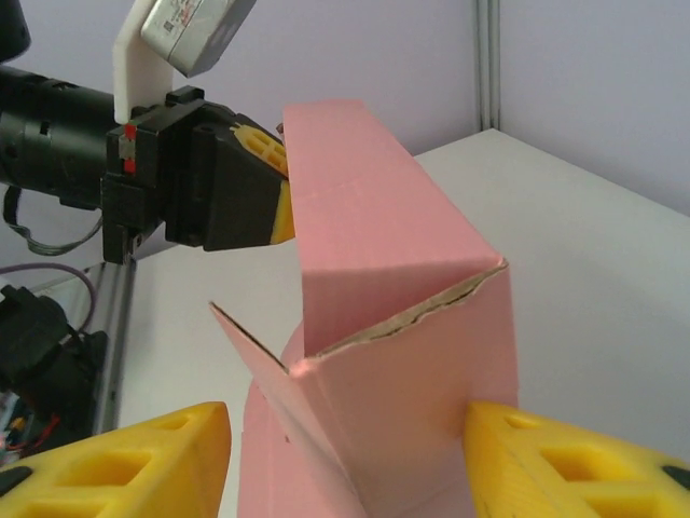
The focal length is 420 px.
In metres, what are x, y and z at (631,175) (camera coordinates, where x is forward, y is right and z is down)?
(0.595, 0.406, -0.118)

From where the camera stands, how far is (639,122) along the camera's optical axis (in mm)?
548

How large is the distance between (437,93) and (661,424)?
64.3cm

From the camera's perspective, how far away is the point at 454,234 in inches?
3.47

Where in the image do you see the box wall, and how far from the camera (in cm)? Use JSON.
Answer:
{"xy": [366, 216], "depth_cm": 9.7}

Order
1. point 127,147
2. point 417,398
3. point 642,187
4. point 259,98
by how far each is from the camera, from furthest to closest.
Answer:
point 259,98, point 642,187, point 127,147, point 417,398

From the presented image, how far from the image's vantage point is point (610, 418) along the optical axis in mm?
338

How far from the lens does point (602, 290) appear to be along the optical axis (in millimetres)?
440

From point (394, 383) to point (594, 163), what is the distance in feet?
2.31

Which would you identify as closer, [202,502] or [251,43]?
[202,502]

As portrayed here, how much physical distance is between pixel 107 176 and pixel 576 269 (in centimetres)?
46.8

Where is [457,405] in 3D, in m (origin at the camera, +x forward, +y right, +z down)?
(0.090, 0.024, 0.032)

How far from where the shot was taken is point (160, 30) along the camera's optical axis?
0.566ft

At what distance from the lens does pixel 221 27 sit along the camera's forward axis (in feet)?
0.58

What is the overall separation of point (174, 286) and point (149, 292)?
41 millimetres

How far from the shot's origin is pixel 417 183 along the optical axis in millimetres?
112

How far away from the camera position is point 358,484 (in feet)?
0.29
